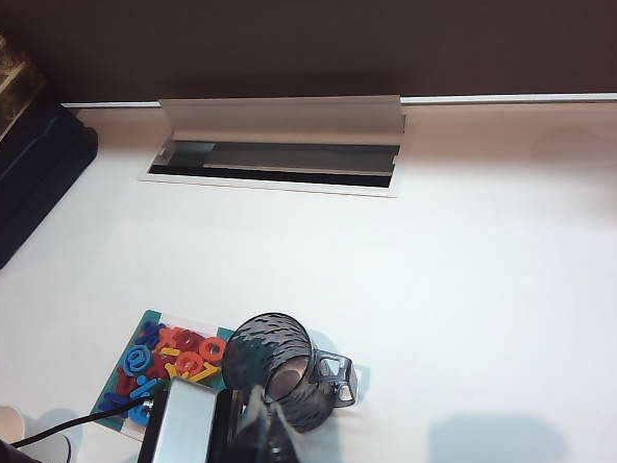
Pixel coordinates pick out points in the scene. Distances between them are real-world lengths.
The distance of the spot at pixel x=542, y=396 from the spot at pixel x=493, y=344 is about 5.6 centimetres.
The z-distance from the camera to the spot at pixel x=493, y=344 is 42.9 centimetres.
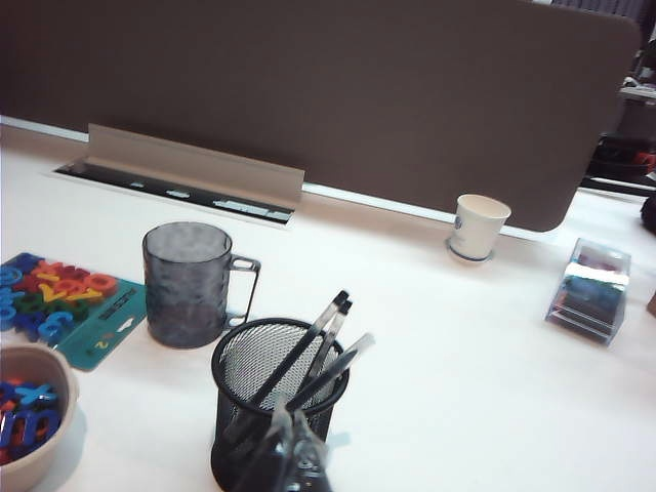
The distance of the spot at pixel x=559, y=274 from the spot at pixel x=373, y=73 is about 40.3 centimetres.
The z-distance from the camera to the spot at pixel x=395, y=123 is 71.8 centimetres.
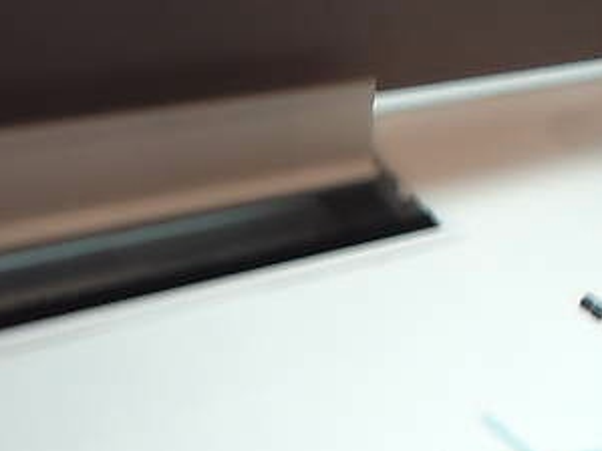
The distance of the spot at pixel x=373, y=182 from the spot at pixel x=472, y=212 is about 7.0 centimetres.
The z-distance from the camera to the spot at pixel x=472, y=212 is 60.2 centimetres.
